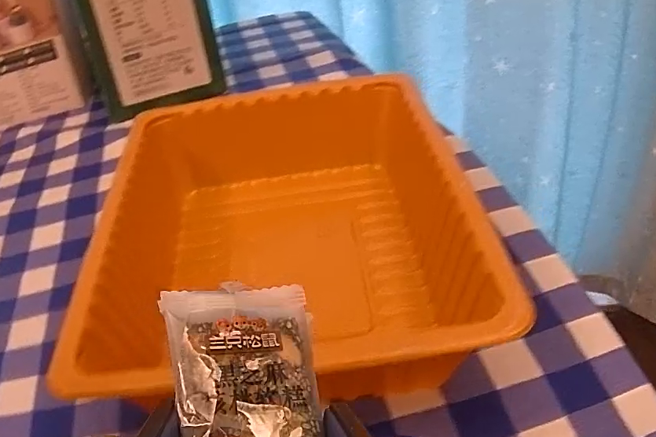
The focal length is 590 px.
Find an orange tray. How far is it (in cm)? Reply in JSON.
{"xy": [335, 190], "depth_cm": 43.4}
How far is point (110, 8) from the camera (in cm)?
51.6
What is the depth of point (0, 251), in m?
0.46
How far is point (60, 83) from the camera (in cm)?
63.1
